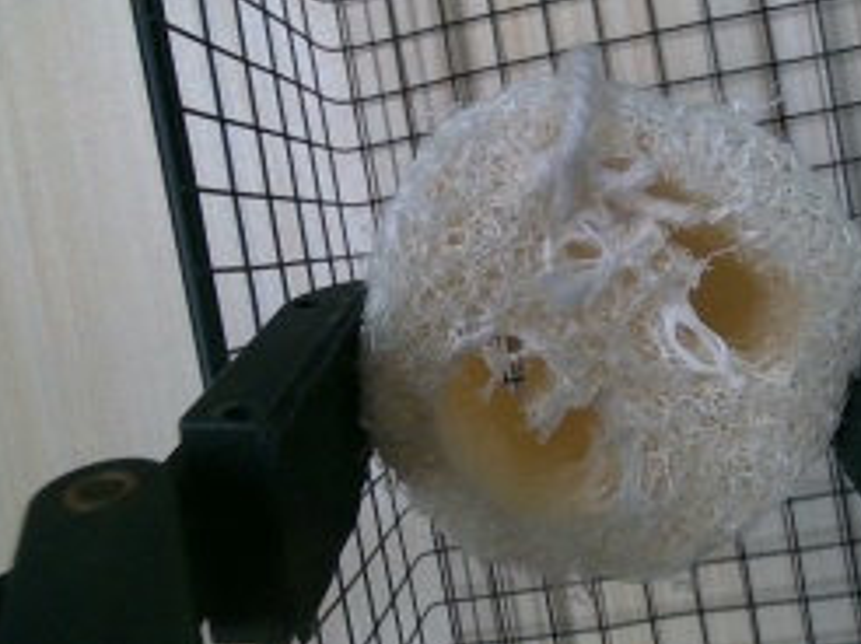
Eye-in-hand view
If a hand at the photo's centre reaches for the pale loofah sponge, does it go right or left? right
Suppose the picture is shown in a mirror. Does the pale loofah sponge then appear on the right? no
